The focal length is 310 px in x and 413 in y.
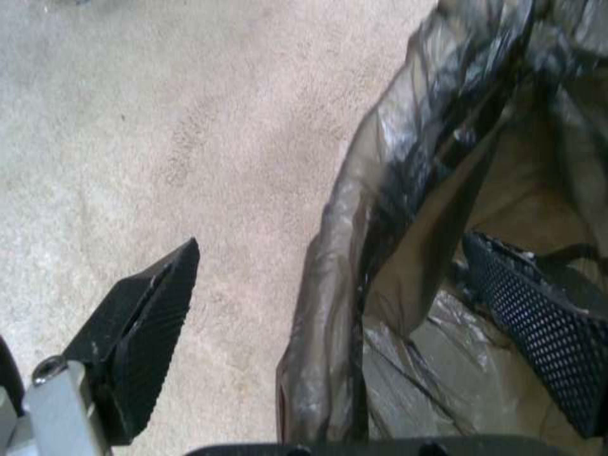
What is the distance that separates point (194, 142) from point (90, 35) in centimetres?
18.3

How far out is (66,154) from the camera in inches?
14.21

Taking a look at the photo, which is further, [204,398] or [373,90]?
[373,90]

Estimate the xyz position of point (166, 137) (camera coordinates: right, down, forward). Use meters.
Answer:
(-0.169, -0.084, 0.371)

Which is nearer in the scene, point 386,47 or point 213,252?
point 213,252

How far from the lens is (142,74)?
0.384m

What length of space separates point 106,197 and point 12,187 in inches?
4.24

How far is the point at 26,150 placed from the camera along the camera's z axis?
14.12 inches

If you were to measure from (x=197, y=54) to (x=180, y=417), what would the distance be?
326mm

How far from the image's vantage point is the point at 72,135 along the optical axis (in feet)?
1.197

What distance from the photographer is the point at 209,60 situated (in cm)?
39.5

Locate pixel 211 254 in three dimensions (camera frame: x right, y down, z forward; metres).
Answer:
(-0.107, 0.021, 0.346)

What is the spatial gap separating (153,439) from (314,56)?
0.387m

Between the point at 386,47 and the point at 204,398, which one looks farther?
the point at 386,47

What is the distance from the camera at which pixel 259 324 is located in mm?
332

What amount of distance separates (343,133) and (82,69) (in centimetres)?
33.4

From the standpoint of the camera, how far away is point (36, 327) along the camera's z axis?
32.4 cm

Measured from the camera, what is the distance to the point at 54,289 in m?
0.333

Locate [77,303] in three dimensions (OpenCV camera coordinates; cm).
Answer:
(-24.9, 6.0, 33.1)

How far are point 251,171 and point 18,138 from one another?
0.914 feet

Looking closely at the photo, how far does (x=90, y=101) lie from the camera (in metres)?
0.373
